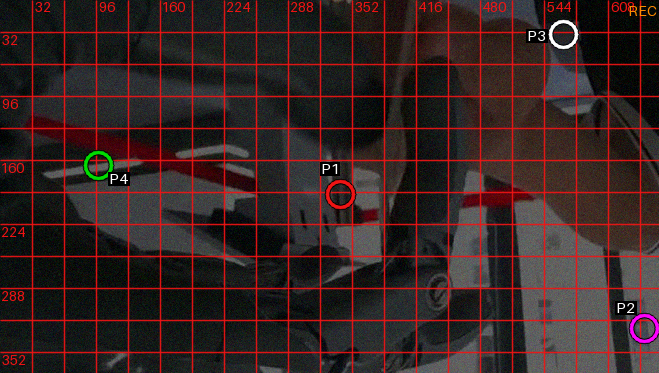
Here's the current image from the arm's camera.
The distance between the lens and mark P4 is 3.93 m.
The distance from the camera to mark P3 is 0.87 m.
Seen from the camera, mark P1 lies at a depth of 1.61 m.
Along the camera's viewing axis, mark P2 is 3.06 m out.
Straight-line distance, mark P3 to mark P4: 3.64 m.
